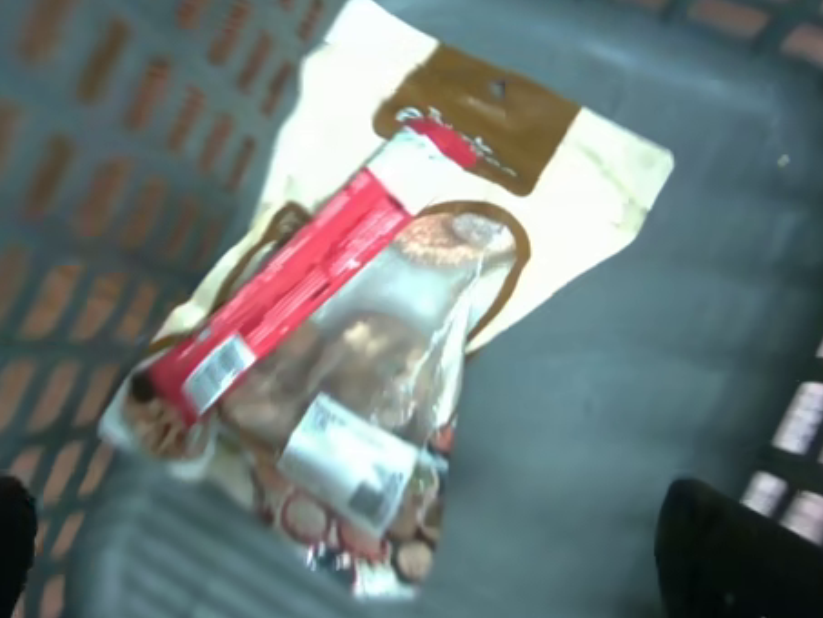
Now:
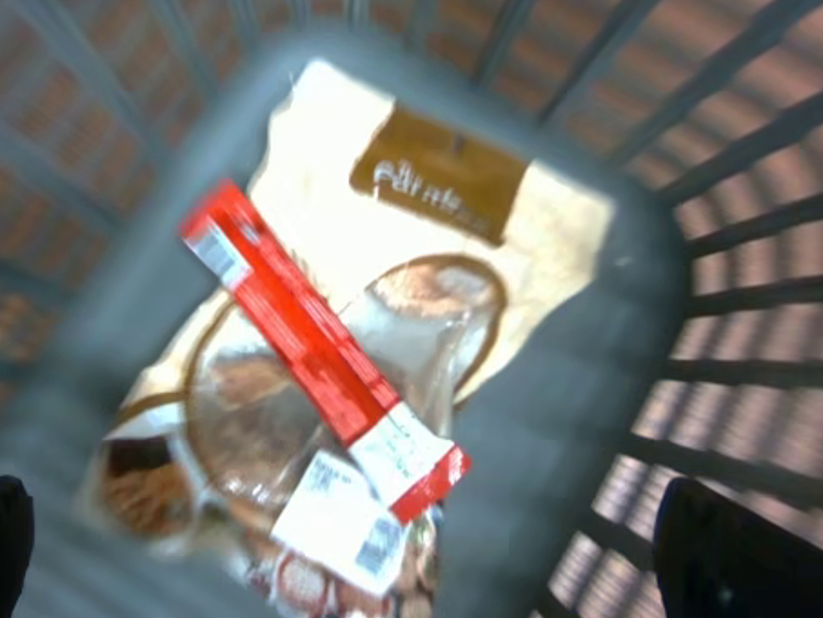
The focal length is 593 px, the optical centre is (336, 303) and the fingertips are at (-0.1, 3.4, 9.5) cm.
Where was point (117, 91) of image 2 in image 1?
[208, 73]
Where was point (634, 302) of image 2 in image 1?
[802, 205]
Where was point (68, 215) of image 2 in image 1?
[182, 201]
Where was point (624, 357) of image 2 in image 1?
[794, 269]
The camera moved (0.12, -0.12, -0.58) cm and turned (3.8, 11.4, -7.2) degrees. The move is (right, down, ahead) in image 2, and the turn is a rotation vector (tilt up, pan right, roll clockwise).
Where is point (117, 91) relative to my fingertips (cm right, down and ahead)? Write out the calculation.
Match in image 1: (208, 73)
Lens distortion: small
Without the rotation = (208, 73) rotated by (-3.8, -11.4, 7.2) degrees = (112, 83)
Parallax in y = 83 - 91 = -8 px, too small to triangulate
Estimated depth ≈ 20.3 cm
Right of the camera = (x - centre x) · depth / focal length = (117 - 336) · 20.3 / 593 = -7.5 cm
Down from the camera = (y - centre y) · depth / focal length = (91 - 303) · 20.3 / 593 = -7.3 cm
Offset = (right, down, depth) - fingertips = (-7.5, -7.3, 20.3) - (-0.1, 3.4, 9.5) = (-7.4, -10.7, 10.8) cm
Is that point where the fingertips would close? no
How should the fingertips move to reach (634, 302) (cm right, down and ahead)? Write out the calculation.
Match in image 1: (802, 205)
Lens distortion: small
Without the rotation = (802, 205) rotated by (-3.8, -11.4, 7.2) degrees = (638, 299)
Parallax in x = 638 - 634 = 4 px, too small to triangulate
Estimated depth ≈ 27.1 cm
Right of the camera = (x - centre x) · depth / focal length = (634 - 336) · 27.1 / 593 = 13.6 cm
Down from the camera = (y - centre y) · depth / focal length = (302 - 303) · 27.1 / 593 = 0.0 cm
Offset = (right, down, depth) - fingertips = (13.6, 0.0, 27.1) - (-0.1, 3.4, 9.5) = (13.7, -3.4, 17.6) cm
Is that point where the fingertips would close? no
